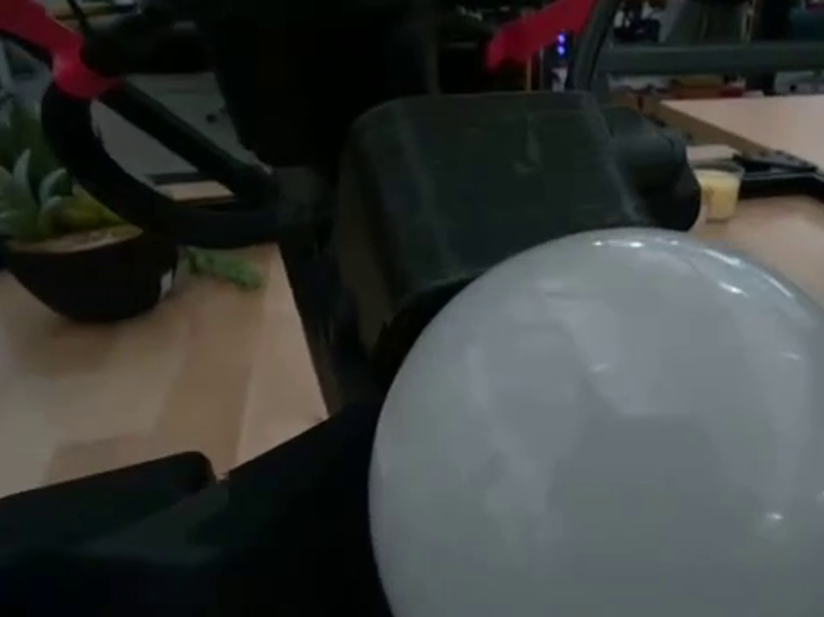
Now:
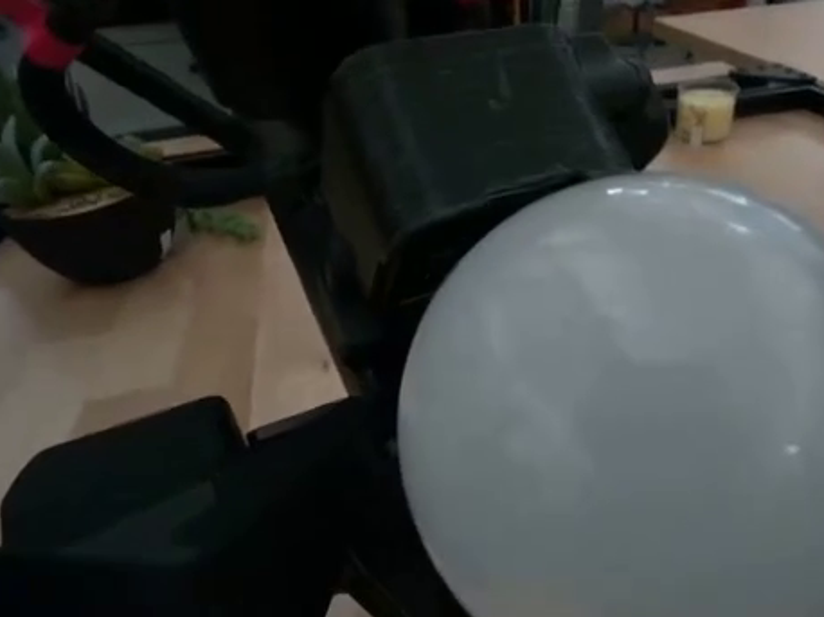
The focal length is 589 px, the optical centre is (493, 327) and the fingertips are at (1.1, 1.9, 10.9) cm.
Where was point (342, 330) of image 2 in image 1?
[339, 386]
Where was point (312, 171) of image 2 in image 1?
[325, 222]
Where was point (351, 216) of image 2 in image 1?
[360, 271]
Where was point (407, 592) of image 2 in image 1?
out of view
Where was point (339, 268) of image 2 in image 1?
[341, 324]
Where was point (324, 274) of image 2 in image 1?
[327, 328]
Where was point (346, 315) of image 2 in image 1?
[344, 372]
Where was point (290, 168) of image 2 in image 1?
[305, 215]
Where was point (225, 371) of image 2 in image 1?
[210, 424]
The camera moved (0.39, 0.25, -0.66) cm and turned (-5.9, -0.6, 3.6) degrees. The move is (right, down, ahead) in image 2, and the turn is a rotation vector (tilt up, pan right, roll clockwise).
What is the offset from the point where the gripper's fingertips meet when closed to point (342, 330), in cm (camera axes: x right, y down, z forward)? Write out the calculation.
In image 1: (339, 386)
Lens distortion: small
Corrected for the turn = (339, 386) rotated by (5.9, 0.6, -3.6) degrees = (349, 334)
Shift in x = 349 - 342 = 7 px, too small to triangulate
Estimated depth ≈ 13.1 cm
Right of the camera = (x - centre x) × depth / focal length = (342 - 493) × 13.1 / 589 = -3.4 cm
Down from the camera = (y - centre y) × depth / focal length = (330 - 327) × 13.1 / 589 = 0.1 cm
Offset = (right, down, depth) - fingertips = (-3.4, 0.1, 13.1) - (1.1, 1.9, 10.9) = (-4.5, -1.8, 2.2) cm
If I closed now, would that point be between the fingertips? no
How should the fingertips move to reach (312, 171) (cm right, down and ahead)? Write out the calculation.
In image 1: (325, 222)
Lens distortion: small
Corrected for the turn = (325, 222) rotated by (5.9, 0.6, -3.6) degrees = (320, 169)
Shift in x = 320 - 312 = 8 px, too small to triangulate
Estimated depth ≈ 15.2 cm
Right of the camera = (x - centre x) × depth / focal length = (312 - 493) × 15.2 / 589 = -4.7 cm
Down from the camera = (y - centre y) × depth / focal length = (171 - 327) × 15.2 / 589 = -4.0 cm
Offset = (right, down, depth) - fingertips = (-4.7, -4.0, 15.2) - (1.1, 1.9, 10.9) = (-5.8, -5.9, 4.3) cm
If I closed now, would that point be between the fingertips? no
